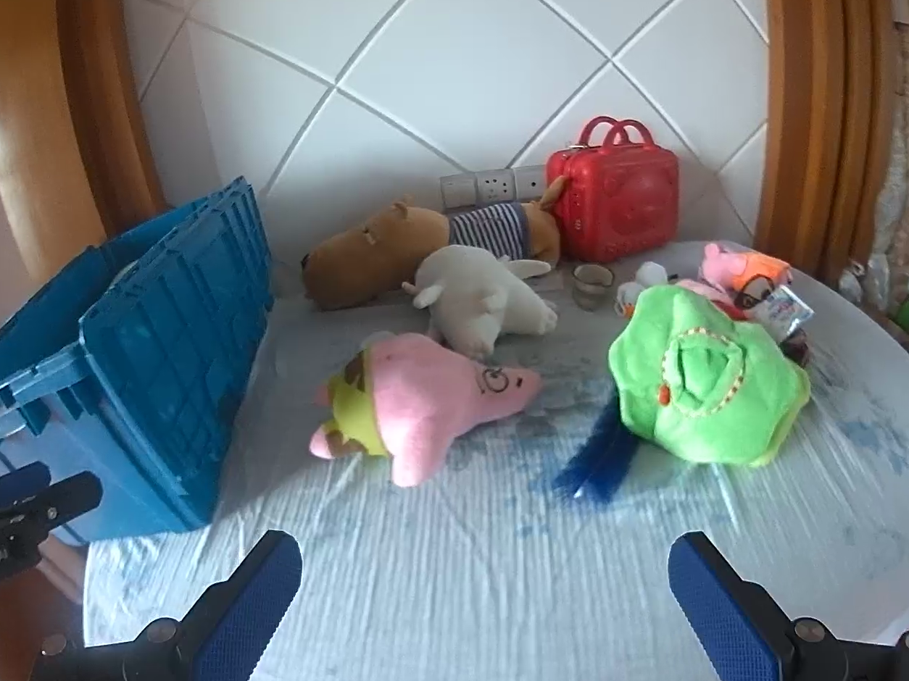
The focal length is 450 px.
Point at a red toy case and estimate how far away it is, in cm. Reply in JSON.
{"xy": [609, 198], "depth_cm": 75.9}
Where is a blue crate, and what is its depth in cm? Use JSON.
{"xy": [131, 360], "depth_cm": 31.0}
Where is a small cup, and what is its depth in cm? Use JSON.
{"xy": [594, 280], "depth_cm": 75.5}
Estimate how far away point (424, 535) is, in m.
0.45
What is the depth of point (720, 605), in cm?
8.1
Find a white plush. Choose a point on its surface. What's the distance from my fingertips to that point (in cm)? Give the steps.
Where the fingertips would meet: pixel (489, 527), depth ≈ 12.9 cm
White plush: pixel (481, 292), depth ≈ 64.3 cm
Forward = object depth - fingertip depth = 64.3 - 12.9 = 51.4 cm
Right of the fingertips ≈ -0.7 cm
Down from the fingertips ≈ -20.1 cm
Straight-line distance = sqrt(forward^2 + right^2 + down^2) = sqrt(51.4^2 + (-0.7)^2 + (-20.1)^2) = 55.2 cm
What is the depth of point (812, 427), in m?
0.49
